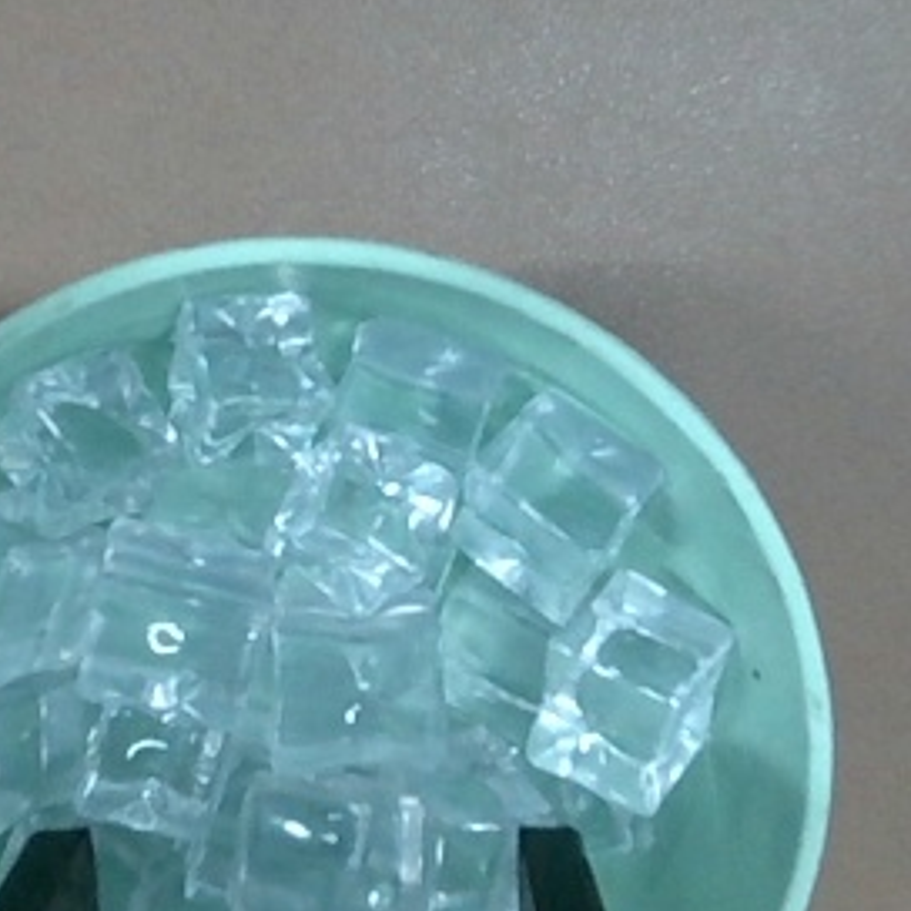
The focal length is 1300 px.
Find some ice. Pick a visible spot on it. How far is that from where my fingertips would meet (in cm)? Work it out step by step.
Where the fingertips would meet: at (303, 892), depth: about 16.4 cm
Ice: at (557, 490), depth: about 18.1 cm
Forward = object depth - fingertip depth = 18.1 - 16.4 = 1.7 cm
Right of the fingertips: about 3.4 cm
Down from the fingertips: about -5.0 cm
Total distance = sqrt(forward^2 + right^2 + down^2) = sqrt(1.7^2 + 3.4^2 + (-5.0)^2) = 6.3 cm
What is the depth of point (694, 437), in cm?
15.9
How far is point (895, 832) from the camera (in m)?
0.22
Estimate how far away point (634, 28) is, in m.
0.20
